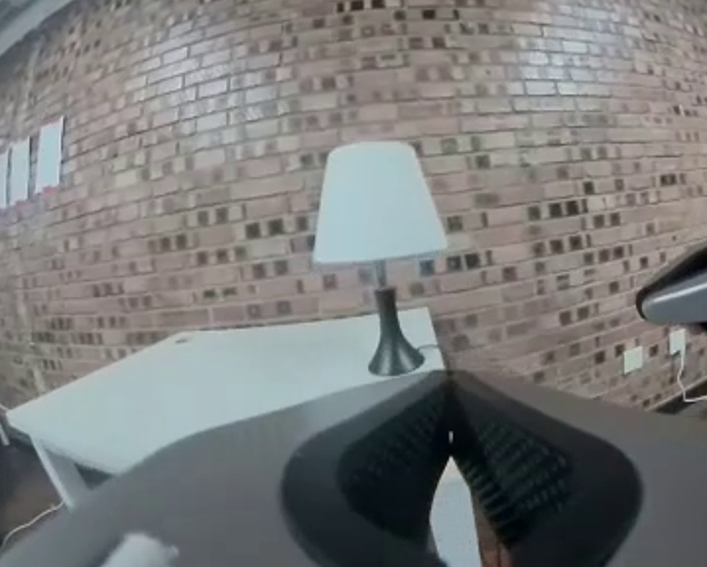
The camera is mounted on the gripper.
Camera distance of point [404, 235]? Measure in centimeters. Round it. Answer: ~40 centimeters
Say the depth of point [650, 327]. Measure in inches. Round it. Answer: ~30 inches
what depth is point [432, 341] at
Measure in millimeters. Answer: ~582 millimeters
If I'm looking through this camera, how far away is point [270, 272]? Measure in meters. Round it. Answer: ~0.91 meters
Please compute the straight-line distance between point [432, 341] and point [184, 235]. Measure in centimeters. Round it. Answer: ~82 centimeters
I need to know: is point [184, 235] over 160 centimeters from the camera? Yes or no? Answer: no
